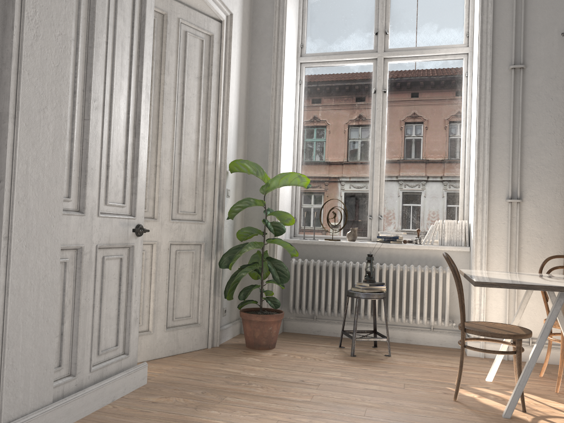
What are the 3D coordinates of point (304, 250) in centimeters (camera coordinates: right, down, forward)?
(23, 40, 501)

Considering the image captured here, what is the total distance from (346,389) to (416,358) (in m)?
1.14

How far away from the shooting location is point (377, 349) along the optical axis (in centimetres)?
438

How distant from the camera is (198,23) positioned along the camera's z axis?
410cm

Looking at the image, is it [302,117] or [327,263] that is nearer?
[327,263]

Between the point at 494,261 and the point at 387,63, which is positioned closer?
the point at 494,261

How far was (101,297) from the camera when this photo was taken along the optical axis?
2.81 meters

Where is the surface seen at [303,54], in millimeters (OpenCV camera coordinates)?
(229, -1696, 5350)

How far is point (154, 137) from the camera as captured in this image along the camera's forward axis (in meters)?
3.78

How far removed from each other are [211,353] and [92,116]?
219 centimetres

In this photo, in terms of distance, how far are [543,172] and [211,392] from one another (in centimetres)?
325

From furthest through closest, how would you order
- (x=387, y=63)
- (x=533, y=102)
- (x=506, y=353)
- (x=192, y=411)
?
(x=387, y=63)
(x=533, y=102)
(x=506, y=353)
(x=192, y=411)

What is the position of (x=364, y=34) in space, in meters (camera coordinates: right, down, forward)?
(0.86, -1.86, 5.20)

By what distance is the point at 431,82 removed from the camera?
197 inches

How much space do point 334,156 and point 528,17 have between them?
83.9 inches

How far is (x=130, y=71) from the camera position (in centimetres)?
304

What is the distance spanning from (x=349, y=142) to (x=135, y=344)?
306cm

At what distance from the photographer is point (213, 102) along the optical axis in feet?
13.9

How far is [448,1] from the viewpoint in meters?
4.99

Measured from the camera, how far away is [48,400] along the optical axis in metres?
2.37

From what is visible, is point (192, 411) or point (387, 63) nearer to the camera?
point (192, 411)

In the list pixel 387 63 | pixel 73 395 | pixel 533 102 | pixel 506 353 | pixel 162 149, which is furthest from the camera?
pixel 387 63

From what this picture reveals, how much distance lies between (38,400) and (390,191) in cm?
371
